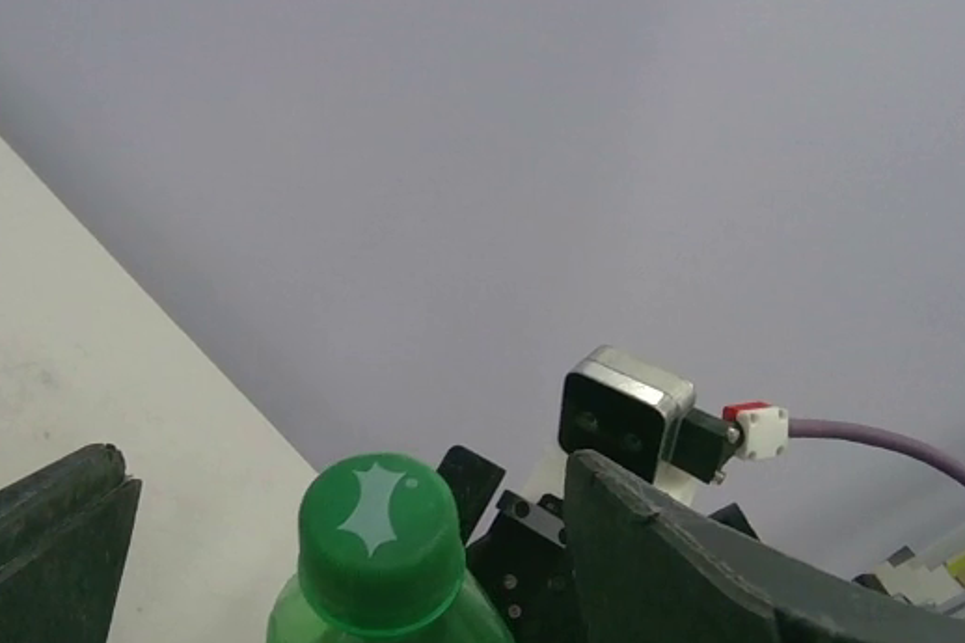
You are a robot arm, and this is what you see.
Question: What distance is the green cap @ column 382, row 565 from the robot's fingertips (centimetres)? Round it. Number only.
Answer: 2

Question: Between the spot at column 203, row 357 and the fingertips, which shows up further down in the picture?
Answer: the fingertips

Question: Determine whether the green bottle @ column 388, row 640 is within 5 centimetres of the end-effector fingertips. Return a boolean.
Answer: true

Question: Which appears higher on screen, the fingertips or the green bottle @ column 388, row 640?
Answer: the fingertips

